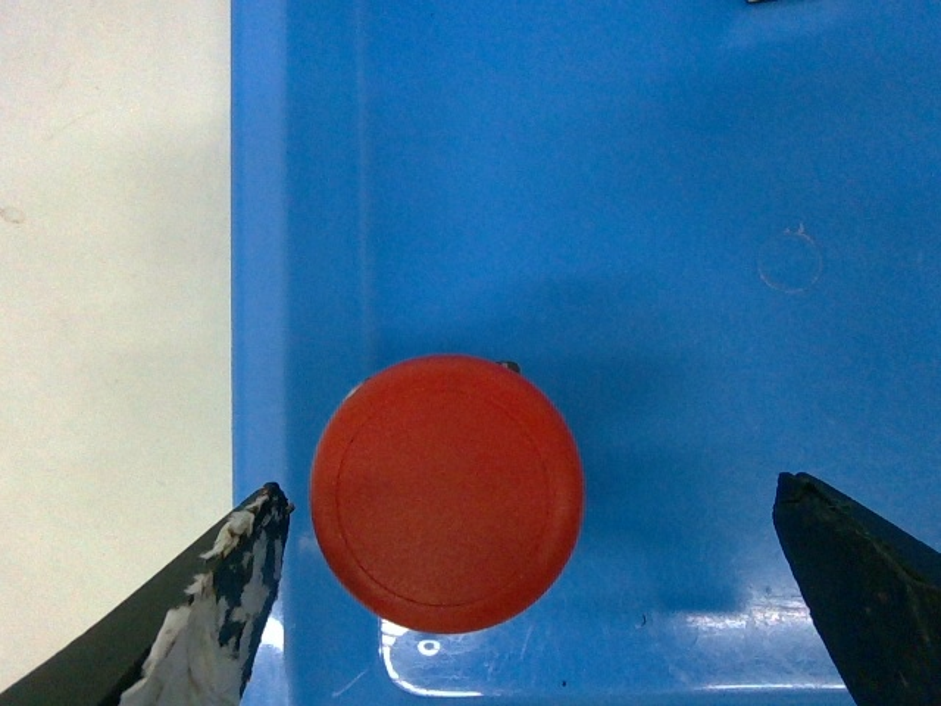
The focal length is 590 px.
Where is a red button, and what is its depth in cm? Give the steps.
Pixel: (447, 493)
Endpoints: (447, 355), (447, 633)
Apparent size = 633 - 355 = 278 px
True size ~ 3.9 cm
Distance from the camera = focal length * true size / apparent size = 590 * 3.9 / 278 = 8.3 cm
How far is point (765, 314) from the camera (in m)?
0.149
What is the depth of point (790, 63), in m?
0.154
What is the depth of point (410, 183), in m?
0.160
